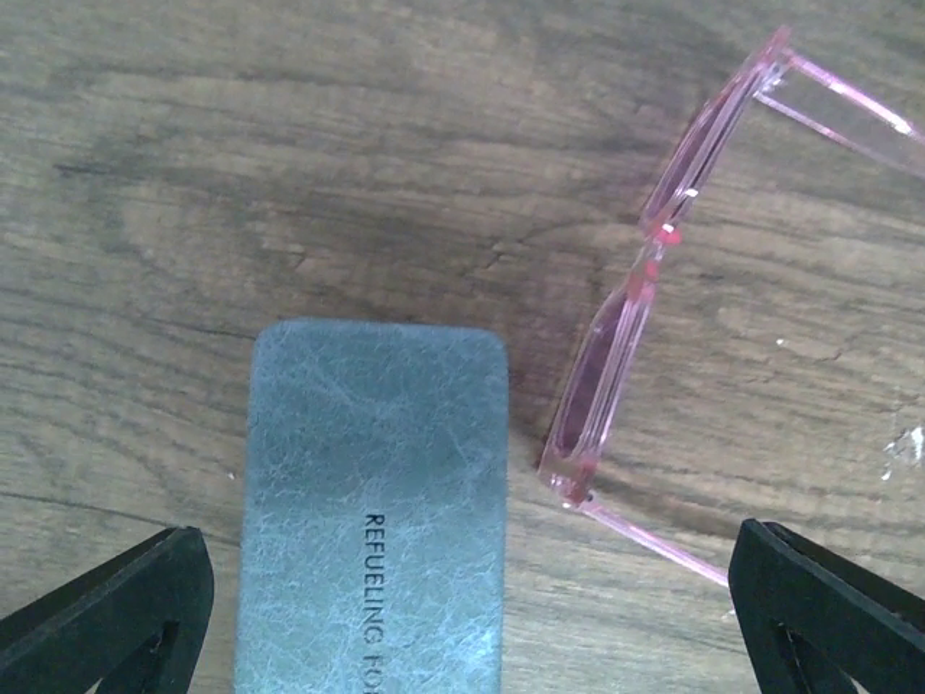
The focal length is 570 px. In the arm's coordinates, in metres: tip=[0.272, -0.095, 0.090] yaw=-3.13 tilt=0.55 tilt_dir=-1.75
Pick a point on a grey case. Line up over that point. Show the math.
Grey case: pixel (377, 473)
Where the gripper would land: (450, 510)
Error right in the image: about -0.018 m
Error up in the image: about 0.009 m
Image right, in the arm's axes = (cos(yaw), sin(yaw)) = (cos(-3.13), sin(-3.13)) = (-1.000, -0.012)
Image up, in the arm's axes = (-sin(yaw), cos(yaw)) = (0.012, -1.000)
Move = error right * image right + error up * image up = -0.018 * (-1.000, -0.012) + 0.009 * (0.012, -1.000) = (0.018, -0.009) m
Goal = tip + move = (0.272, -0.095) + (0.018, -0.009) = (0.290, -0.104) m
Length of the move = sqrt(0.018^2 + (-0.009)^2) = 0.02012 m
Lined up already (within 0.02 m)? 0.02012 >= 0.02, so no
